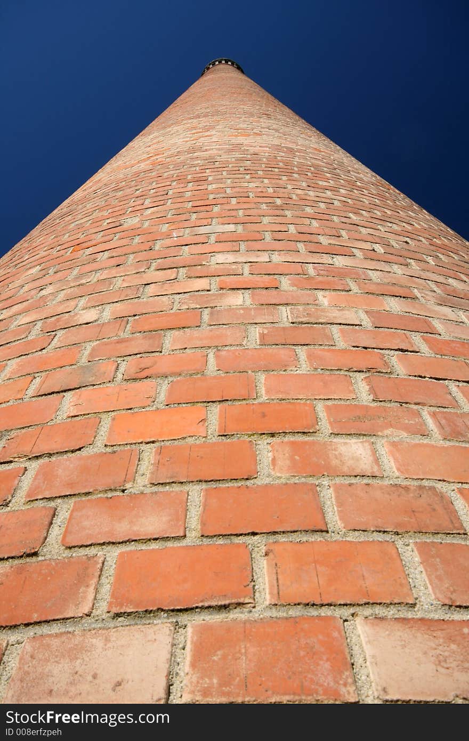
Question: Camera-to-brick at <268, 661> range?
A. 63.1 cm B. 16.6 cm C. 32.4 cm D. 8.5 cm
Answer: A.

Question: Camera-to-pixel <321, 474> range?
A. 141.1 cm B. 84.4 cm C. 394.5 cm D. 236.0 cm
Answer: B.

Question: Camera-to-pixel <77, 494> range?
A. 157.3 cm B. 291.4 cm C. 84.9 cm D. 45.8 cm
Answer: C.

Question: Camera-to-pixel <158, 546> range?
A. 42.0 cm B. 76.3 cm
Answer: B.

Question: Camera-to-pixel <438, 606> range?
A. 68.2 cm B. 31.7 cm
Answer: A.

